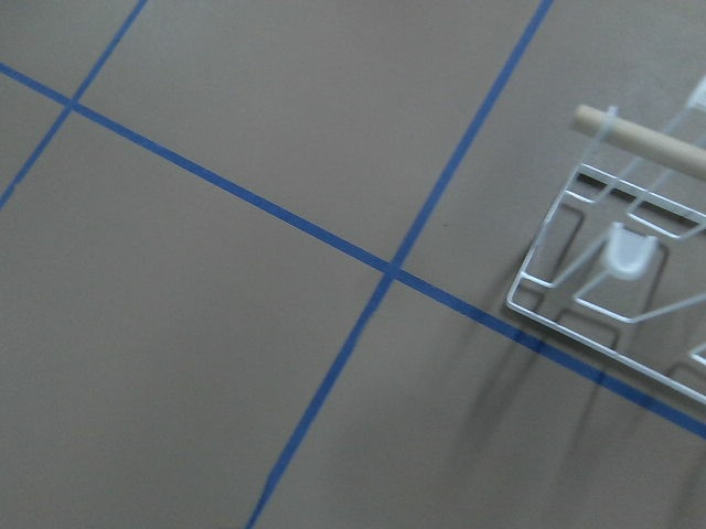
As for the spot at pixel column 373, row 424 and the spot at pixel column 64, row 82, the farther away is the spot at pixel column 64, row 82.
As for the spot at pixel column 127, row 290 and the spot at pixel column 317, row 509, the farther away is the spot at pixel column 127, row 290.
The depth of the spot at pixel column 480, row 184 is 43.8 cm.
Measured in 3D, the distance from the spot at pixel column 317, row 509 to the spot at pixel column 127, row 290 is 25.8 cm.
From where the picture was taken, the spot at pixel column 118, row 504 is about 42.0 cm away.
The vector from the spot at pixel column 118, row 504 to the spot at pixel column 373, row 424 has a length of 22.2 cm.
The distance between the lens and the spot at pixel column 402, row 508 is 38.1 cm.
